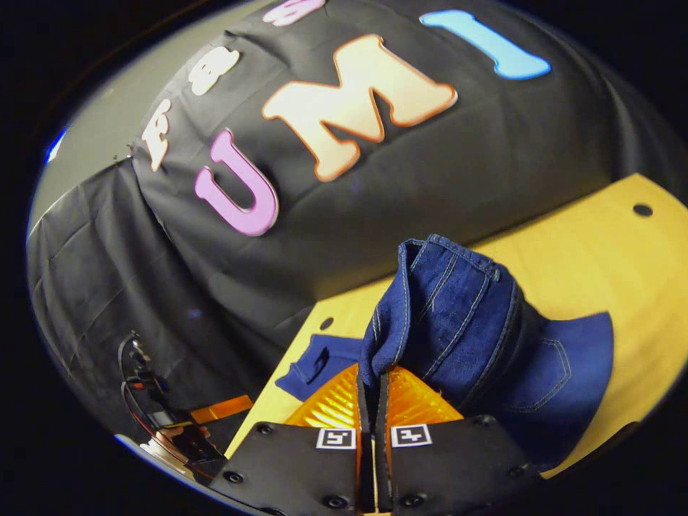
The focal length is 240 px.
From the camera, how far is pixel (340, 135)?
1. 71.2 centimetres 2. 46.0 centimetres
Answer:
2
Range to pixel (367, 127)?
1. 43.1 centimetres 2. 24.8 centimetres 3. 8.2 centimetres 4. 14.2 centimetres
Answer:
1
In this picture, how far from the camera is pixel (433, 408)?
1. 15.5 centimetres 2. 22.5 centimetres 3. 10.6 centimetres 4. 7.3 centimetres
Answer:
4
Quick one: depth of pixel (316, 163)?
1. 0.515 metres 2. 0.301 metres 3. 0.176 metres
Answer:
1
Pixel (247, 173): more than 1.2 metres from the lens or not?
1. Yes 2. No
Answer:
2
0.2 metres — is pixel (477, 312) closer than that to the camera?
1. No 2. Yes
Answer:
2
